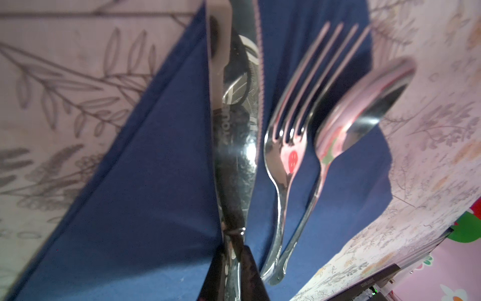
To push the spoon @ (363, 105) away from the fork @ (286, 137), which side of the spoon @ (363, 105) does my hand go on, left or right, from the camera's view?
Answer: Left.
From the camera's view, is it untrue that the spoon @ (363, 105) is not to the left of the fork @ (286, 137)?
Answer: No.
